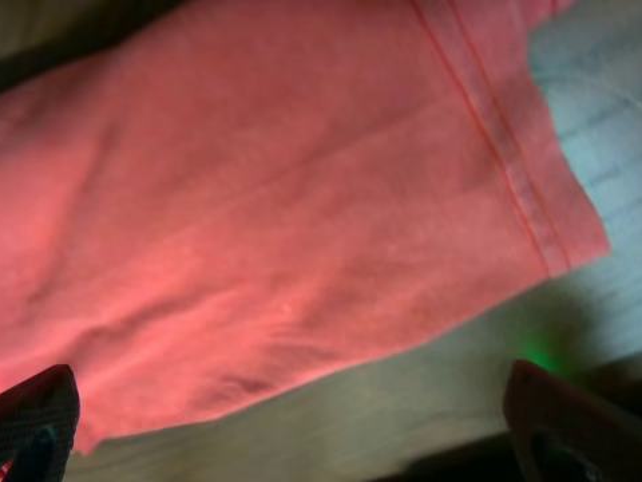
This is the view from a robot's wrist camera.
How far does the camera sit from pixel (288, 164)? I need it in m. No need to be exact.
About 0.12 m.
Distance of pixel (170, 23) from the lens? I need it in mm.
About 102 mm.
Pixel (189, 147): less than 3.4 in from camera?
Nope.
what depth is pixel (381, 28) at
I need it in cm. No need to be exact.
About 10 cm.
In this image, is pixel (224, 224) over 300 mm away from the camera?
Nope.
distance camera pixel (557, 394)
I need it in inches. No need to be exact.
About 3 in.
